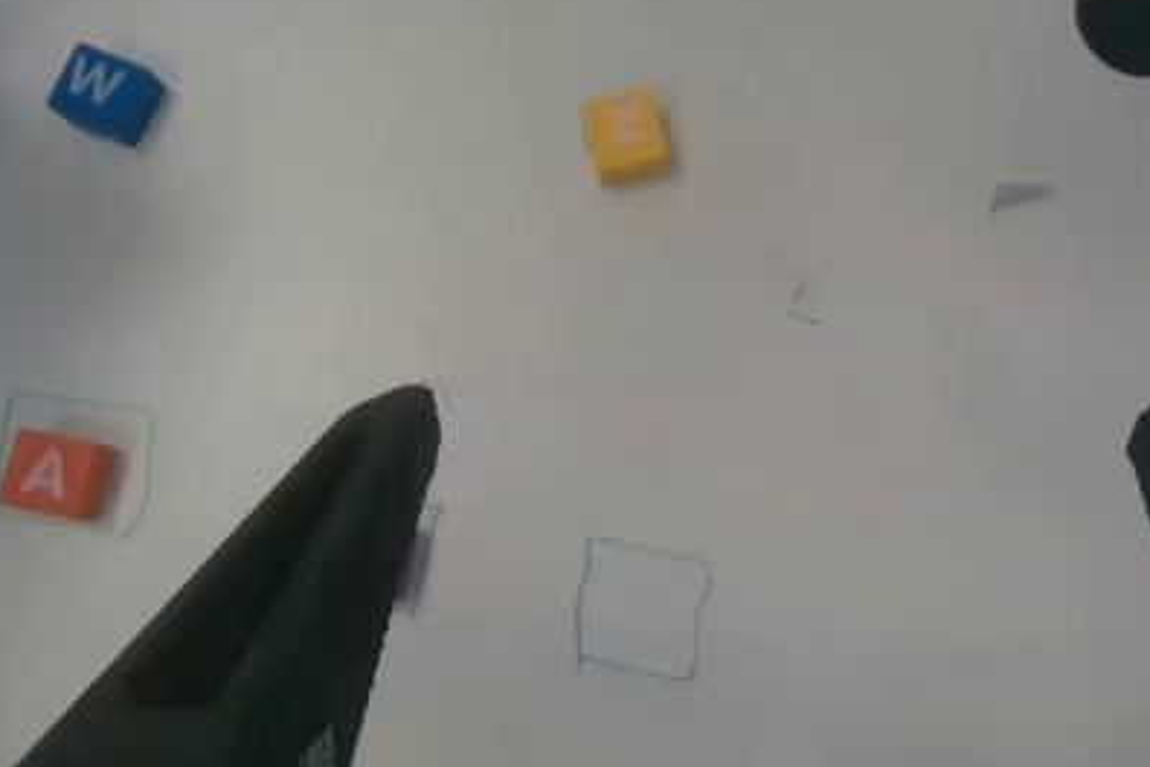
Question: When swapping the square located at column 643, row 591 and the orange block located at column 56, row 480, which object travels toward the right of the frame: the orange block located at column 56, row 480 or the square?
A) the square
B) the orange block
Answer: B)

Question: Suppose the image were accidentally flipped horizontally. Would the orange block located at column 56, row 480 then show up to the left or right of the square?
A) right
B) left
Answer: A)

